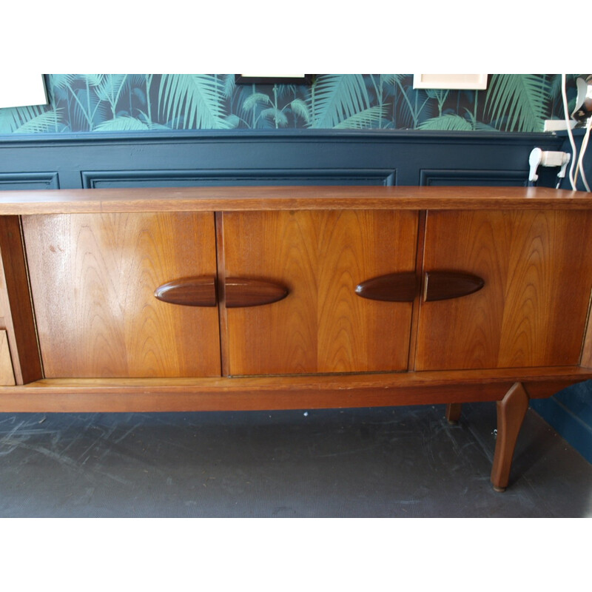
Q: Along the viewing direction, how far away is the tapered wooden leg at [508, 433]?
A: Around 1.545 metres.
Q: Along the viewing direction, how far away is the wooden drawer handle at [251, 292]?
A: Around 1.369 metres.
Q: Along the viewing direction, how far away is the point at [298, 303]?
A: Around 1.401 metres.
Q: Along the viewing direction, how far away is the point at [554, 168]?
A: Around 1.960 metres.
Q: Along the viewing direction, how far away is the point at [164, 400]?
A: Around 1.460 metres.
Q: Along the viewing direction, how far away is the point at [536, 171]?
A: Around 1.945 metres.
